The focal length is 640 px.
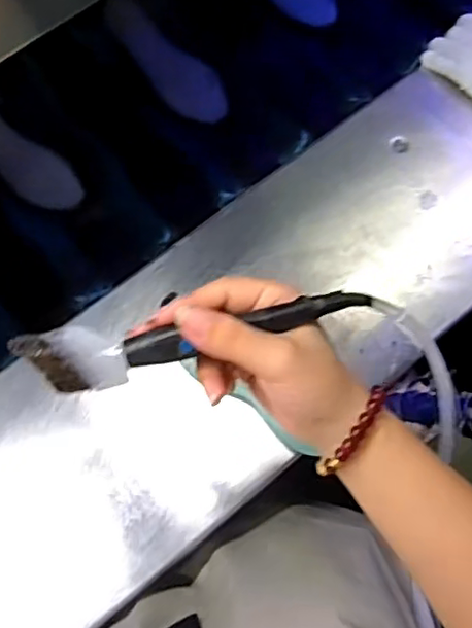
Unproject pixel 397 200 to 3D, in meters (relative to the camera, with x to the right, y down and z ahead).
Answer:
(0.165, -0.117, 0.644)

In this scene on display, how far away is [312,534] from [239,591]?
98 millimetres

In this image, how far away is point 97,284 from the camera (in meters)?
0.678

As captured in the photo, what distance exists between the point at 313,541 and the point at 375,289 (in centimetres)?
23.8

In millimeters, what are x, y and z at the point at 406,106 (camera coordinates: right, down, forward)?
(184, -223, 674)

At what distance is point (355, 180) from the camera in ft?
2.151

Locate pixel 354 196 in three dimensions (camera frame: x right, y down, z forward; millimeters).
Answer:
(122, -122, 650)

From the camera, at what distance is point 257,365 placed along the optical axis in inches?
12.28

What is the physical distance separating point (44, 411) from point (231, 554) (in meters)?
0.210

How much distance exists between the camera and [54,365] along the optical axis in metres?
0.321

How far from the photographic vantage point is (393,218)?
637 mm

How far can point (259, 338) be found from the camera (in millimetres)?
310

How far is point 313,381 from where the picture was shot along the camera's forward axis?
1.042ft

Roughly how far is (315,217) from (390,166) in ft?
0.316

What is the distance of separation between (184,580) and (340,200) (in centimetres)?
40.7

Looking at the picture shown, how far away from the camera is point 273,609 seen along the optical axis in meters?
0.499

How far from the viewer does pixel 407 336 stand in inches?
23.42

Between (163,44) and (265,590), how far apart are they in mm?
566
